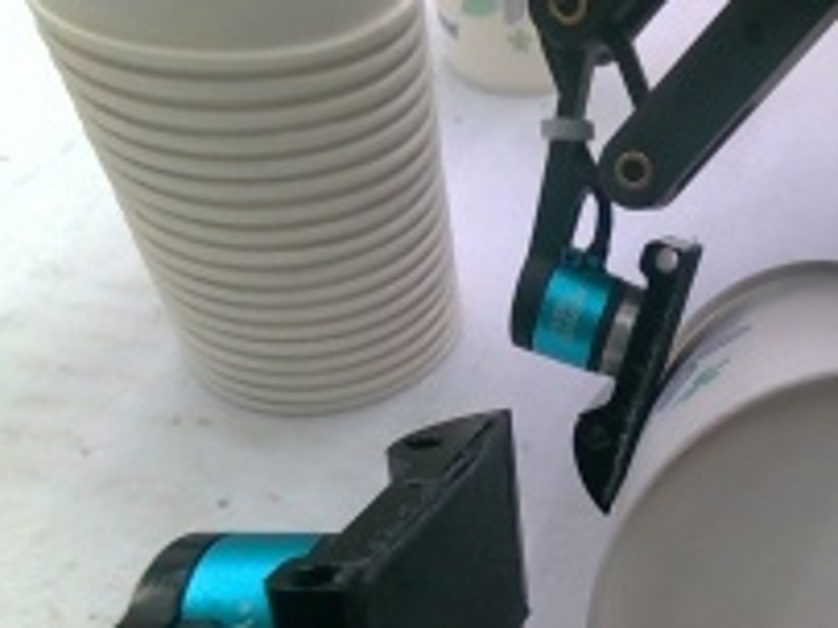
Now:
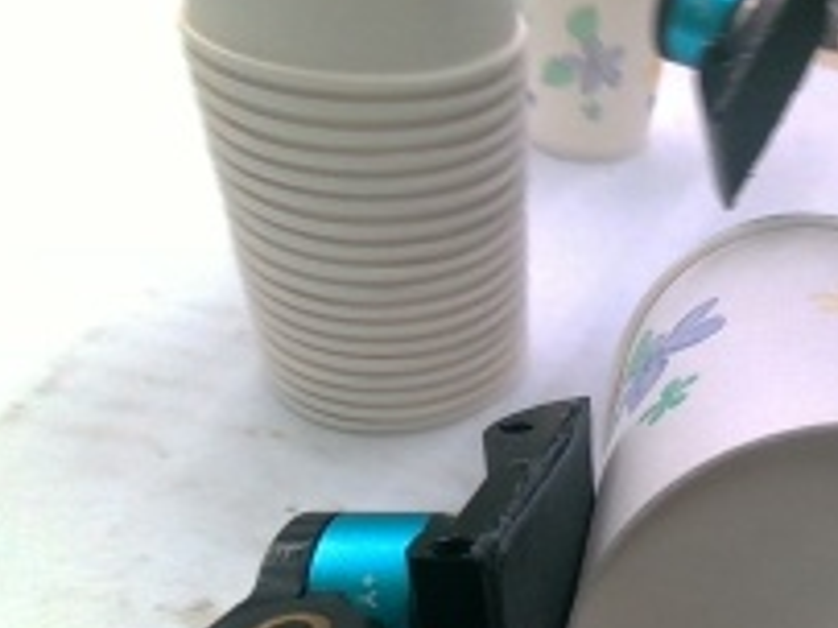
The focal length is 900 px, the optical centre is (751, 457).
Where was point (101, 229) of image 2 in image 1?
out of view
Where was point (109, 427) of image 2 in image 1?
[25, 425]
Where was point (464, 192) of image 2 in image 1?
[369, 166]
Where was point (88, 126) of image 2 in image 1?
out of view
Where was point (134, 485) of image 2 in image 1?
[56, 486]
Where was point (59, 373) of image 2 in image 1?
out of view
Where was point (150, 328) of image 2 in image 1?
[61, 311]
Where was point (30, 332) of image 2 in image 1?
out of view
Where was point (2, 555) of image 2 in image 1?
out of view
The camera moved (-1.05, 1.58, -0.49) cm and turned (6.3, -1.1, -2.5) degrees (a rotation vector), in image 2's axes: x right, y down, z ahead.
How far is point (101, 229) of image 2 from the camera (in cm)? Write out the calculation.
In image 1: out of view, so can't triangulate
Depth: about 28.4 cm
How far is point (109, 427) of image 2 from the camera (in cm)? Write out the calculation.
In image 1: (25, 425)
Lens distortion: too large to triangulate
Depth: about 22.6 cm
